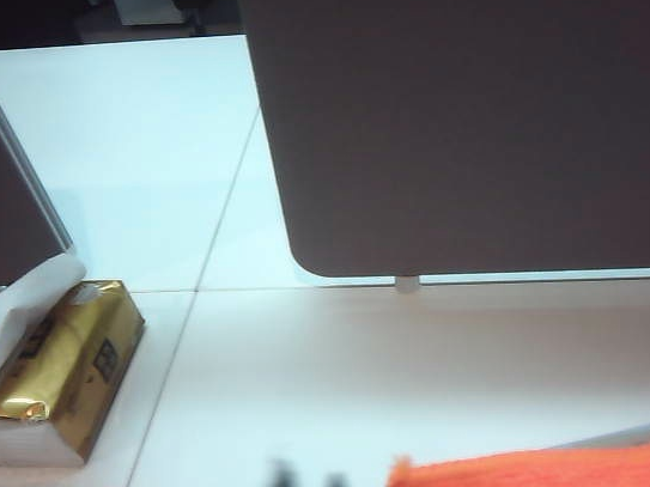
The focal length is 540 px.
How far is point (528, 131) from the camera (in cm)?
38.6
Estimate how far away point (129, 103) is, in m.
0.855
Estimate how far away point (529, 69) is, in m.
0.356
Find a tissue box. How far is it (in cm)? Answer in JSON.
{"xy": [42, 419], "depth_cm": 35.4}
